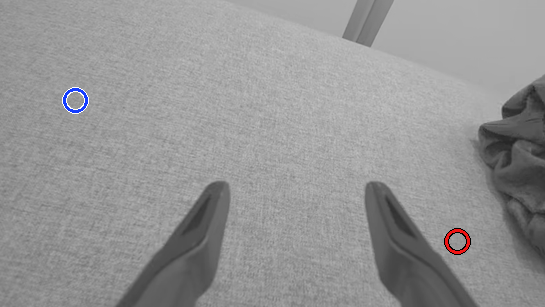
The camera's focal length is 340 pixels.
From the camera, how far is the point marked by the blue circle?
The point marked by the blue circle sits about 192 mm away.
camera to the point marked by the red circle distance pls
It's about 187 mm away.
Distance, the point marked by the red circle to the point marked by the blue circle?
Roughly 230 mm in a straight line.
